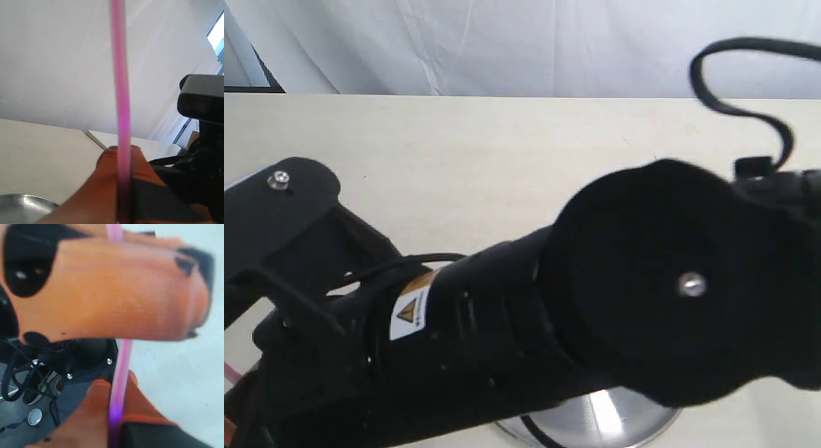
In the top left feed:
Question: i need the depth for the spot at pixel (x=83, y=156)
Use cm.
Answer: In camera coordinates, the spot at pixel (x=83, y=156) has a depth of 68.9 cm.

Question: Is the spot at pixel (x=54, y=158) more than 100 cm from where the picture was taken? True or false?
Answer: false

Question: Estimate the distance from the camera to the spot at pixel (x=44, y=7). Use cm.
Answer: The depth of the spot at pixel (x=44, y=7) is 61.7 cm.

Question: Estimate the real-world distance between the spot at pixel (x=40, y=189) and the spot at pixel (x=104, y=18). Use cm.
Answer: Between the spot at pixel (x=40, y=189) and the spot at pixel (x=104, y=18), the distance is 56.8 cm.

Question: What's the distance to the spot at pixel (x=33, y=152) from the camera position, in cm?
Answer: From the lens, the spot at pixel (x=33, y=152) is about 56.5 cm away.

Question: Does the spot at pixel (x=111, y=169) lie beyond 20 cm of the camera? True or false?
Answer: false

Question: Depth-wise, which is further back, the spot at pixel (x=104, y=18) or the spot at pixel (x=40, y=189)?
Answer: Between the spot at pixel (x=104, y=18) and the spot at pixel (x=40, y=189), the greater distance from the camera belongs to the spot at pixel (x=104, y=18).

